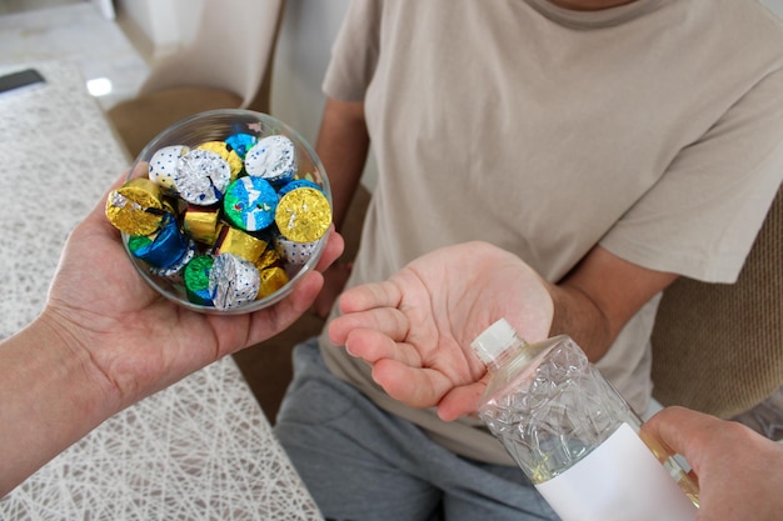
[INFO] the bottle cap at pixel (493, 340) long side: 0.024 metres
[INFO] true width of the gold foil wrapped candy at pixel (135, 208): 0.031 metres
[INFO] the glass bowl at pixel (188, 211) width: 0.124 metres
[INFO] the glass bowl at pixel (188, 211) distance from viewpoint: 0.573 metres
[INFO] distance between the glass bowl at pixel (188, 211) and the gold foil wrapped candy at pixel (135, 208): 0.040 metres
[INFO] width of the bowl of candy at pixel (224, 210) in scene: 0.122 metres
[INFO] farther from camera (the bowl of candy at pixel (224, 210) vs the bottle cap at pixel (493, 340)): the bowl of candy
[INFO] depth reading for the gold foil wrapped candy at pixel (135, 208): 0.540 metres
